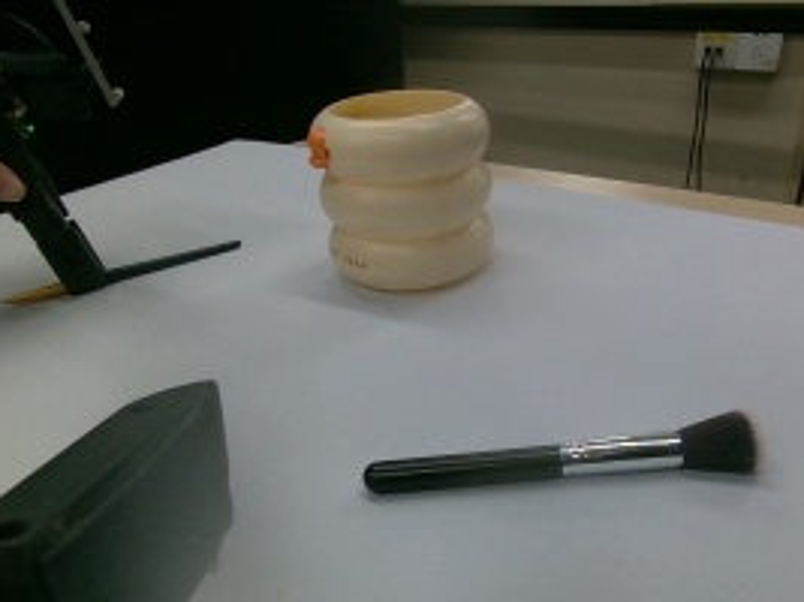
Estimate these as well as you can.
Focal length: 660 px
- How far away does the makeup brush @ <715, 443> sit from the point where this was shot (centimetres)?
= 24.4
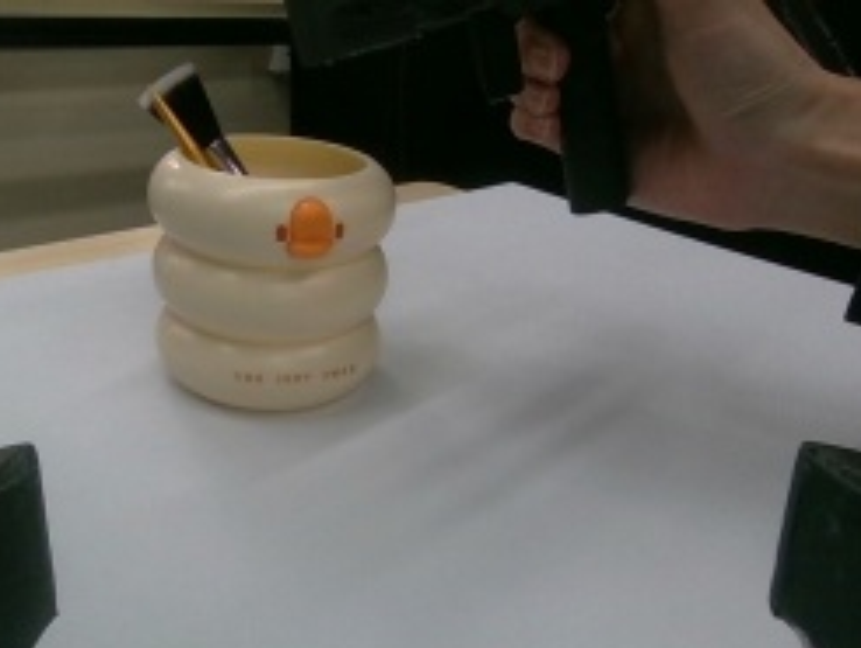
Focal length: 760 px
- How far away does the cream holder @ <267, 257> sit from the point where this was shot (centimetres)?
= 28.5
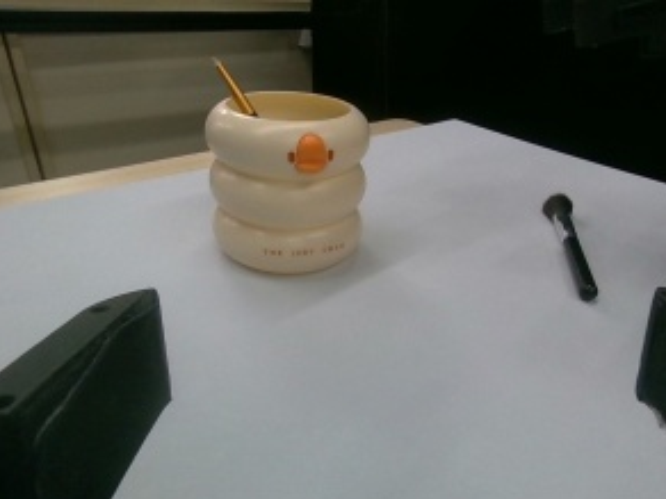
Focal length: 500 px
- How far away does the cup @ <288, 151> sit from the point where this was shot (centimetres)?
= 27.2
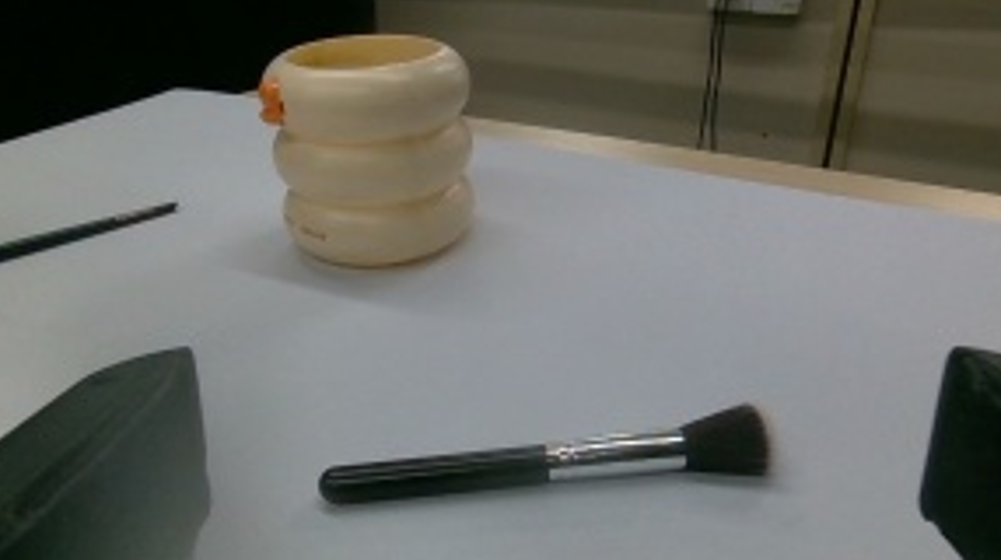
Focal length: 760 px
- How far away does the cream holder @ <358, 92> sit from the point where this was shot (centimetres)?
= 33.8
